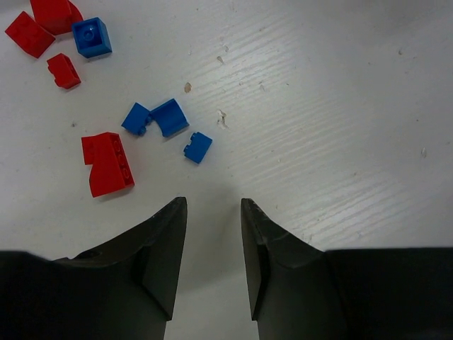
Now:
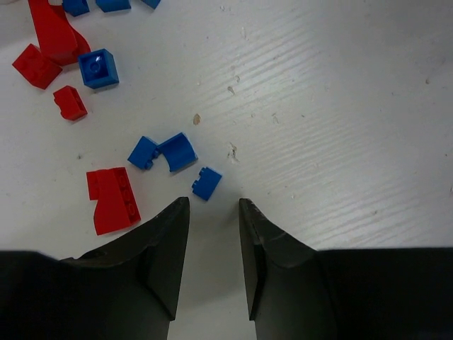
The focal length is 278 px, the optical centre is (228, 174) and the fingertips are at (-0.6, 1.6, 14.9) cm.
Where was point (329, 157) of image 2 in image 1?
[312, 122]
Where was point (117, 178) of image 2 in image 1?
[112, 143]
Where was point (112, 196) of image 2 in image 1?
[106, 160]
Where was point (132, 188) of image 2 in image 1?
[125, 153]
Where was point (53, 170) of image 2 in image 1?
[47, 137]
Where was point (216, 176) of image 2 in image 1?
[207, 140]
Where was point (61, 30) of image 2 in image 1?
out of view
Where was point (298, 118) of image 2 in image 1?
[283, 86]
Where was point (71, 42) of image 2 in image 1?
[64, 8]
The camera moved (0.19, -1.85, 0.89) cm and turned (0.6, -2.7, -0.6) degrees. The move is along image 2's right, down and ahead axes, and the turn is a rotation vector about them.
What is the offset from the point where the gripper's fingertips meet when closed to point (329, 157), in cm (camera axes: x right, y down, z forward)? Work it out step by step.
In image 1: (312, 122)
Lens distortion: small
Corrected for the turn = (312, 122) rotated by (-0.6, 2.7, 0.6) degrees = (327, 125)
Shift in y = 125 - 157 = -32 px
Pixels from centre = 125 - 174 = -49 px
Depth = (focal length × move down - pixels from centre × move ahead) / shift = (278 × (-1.85) - (-49) × 0.89) / (-32) = (-514.3 - (-43.61)) / (-32) = -470.69 / (-32) = 14.7 cm
Right of the camera = (x - centre x) × depth / focal length = (329 - 228) × 14.7 / 278 = 5.3 cm
Down from the camera = (y - centre y) × depth / focal length = (157 - 174) × 14.7 / 278 = -0.9 cm
From the fingertips = (right, down, depth) - fingertips = (5.3, -0.9, 14.7) - (-0.6, 1.6, 14.9) = (5.9, -2.5, -0.2) cm
Between the fingers? no
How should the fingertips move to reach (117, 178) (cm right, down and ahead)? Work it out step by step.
In image 1: (112, 143)
Lens distortion: small
Corrected for the turn = (112, 143) rotated by (-0.6, 2.7, 0.6) degrees = (128, 145)
Shift in y = 145 - 178 = -33 px
Pixels from centre = 145 - 174 = -29 px
Depth = (focal length × move down - pixels from centre × move ahead) / shift = (278 × (-1.85) - (-29) × 0.89) / (-33) = (-514.3 - (-25.81)) / (-33) = -488.49 / (-33) = 14.8 cm
Right of the camera = (x - centre x) × depth / focal length = (117 - 228) × 14.8 / 278 = -5.9 cm
Down from the camera = (y - centre y) × depth / focal length = (178 - 174) × 14.8 / 278 = 0.2 cm
From the fingertips = (right, down, depth) - fingertips = (-5.9, 0.2, 14.8) - (-0.6, 1.6, 14.9) = (-5.3, -1.4, -0.1) cm
Between the fingers? no
